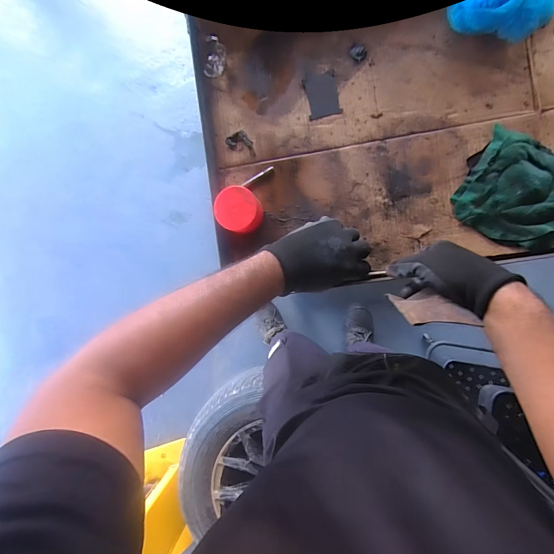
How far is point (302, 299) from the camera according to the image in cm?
133.9

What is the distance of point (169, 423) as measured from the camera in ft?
4.444

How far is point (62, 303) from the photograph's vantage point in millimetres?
1556

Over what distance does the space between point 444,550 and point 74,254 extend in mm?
1693

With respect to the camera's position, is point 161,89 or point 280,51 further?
point 161,89

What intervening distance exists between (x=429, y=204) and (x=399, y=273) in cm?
14.5

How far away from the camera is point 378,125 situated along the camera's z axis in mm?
483

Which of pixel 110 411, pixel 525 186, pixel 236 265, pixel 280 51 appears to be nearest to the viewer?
pixel 110 411

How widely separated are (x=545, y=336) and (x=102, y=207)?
1.564m

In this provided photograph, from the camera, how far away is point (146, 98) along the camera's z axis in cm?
140.9

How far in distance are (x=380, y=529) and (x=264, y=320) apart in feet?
3.515

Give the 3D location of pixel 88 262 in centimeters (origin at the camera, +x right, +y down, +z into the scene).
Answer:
(-88.7, -6.7, 151.1)

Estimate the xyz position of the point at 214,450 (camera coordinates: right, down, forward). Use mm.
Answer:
(-212, 596, 1102)

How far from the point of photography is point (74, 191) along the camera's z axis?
54.97 inches

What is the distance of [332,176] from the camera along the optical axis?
494 millimetres

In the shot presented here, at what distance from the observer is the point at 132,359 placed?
0.279m

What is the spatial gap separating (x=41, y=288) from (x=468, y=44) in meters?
1.803

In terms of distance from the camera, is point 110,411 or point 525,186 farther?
point 525,186

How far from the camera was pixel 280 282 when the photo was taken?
387mm

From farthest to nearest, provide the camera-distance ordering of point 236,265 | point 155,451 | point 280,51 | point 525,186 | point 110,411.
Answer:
point 155,451
point 280,51
point 525,186
point 236,265
point 110,411

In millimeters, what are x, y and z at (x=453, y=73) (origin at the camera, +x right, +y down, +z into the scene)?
(258, -298, 471)

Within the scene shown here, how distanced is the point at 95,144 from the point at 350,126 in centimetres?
131.7

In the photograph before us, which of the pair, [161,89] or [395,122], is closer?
[395,122]
